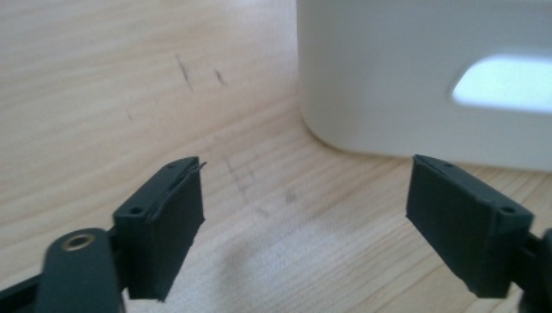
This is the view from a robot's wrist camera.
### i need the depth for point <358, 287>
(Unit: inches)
Its depth is about 5 in.

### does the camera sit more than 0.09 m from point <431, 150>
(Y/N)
Y.

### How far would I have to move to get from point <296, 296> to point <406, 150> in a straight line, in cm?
Around 9 cm.

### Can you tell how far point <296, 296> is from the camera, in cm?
Point <296, 296> sits about 12 cm away.

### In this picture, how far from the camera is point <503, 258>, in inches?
It's roughly 3 in from the lens.

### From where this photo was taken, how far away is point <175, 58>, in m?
Its depth is about 0.21 m.

